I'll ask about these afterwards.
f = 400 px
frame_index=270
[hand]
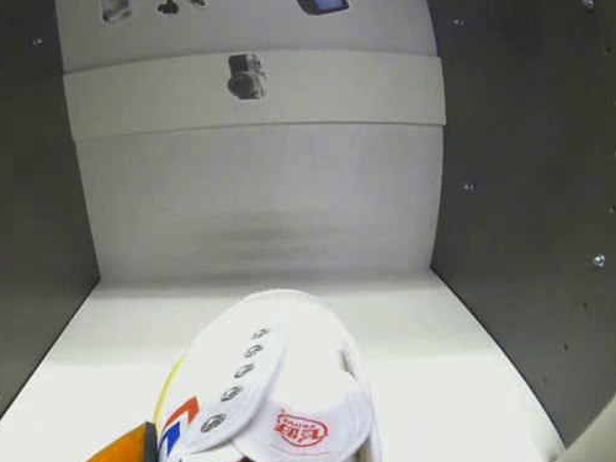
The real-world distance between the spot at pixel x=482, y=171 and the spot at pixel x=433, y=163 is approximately 7.0 centimetres.
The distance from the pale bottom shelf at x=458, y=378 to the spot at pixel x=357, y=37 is 31.7 centimetres.
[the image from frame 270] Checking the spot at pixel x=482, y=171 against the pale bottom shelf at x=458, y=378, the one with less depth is the pale bottom shelf at x=458, y=378.
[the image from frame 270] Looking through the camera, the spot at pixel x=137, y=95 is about 31.5 centimetres away.
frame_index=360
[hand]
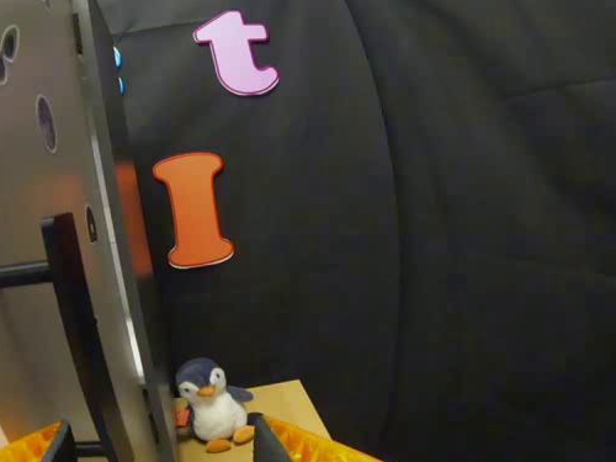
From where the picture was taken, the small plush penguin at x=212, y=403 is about 66.9 centimetres away.
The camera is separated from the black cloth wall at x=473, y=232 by 101.2 centimetres.
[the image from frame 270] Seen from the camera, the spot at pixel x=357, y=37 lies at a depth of 32.6 centimetres.
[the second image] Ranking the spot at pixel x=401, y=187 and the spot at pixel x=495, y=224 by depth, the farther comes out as the spot at pixel x=401, y=187.
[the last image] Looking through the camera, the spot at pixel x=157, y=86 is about 92.2 centimetres away.
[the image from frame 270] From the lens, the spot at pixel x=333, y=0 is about 31.2 centimetres away.
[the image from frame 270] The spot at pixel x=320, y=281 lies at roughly 38.4 centimetres from the camera.
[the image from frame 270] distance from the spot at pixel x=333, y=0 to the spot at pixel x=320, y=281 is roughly 29.9 centimetres
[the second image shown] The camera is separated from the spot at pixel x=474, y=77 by 91.7 centimetres.
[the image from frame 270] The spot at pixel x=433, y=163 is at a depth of 37.0 centimetres.
